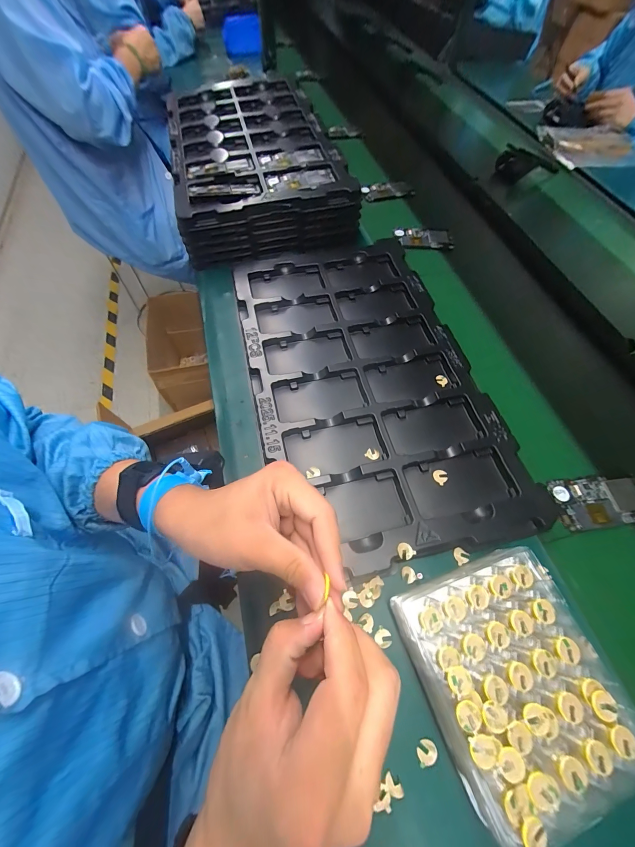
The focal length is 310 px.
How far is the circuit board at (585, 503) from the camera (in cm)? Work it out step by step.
Endpoints: (548, 492), (634, 482)
Physical span ≈ 11.5 cm
Apparent span = √((634 − 548)² + (492 − 482)²) = 87 px
Depth = focal length × physical span ÷ apparent span = 310 × 11.5 ÷ 87 = 41.0 cm
